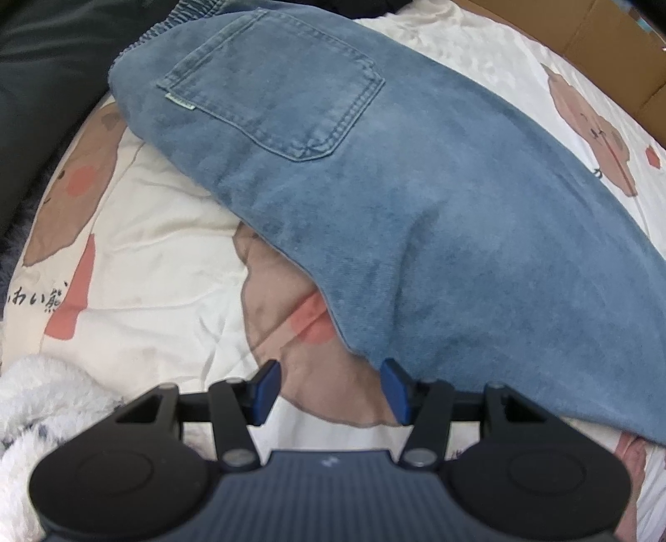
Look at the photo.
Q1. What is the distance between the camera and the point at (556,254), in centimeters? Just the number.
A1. 21.9

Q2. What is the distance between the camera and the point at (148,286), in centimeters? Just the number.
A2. 20.9

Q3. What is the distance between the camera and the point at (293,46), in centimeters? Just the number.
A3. 22.8

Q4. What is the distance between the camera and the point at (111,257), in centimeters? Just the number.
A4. 21.2

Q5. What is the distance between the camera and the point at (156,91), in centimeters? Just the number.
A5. 19.8

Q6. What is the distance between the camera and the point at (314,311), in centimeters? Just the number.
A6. 21.2

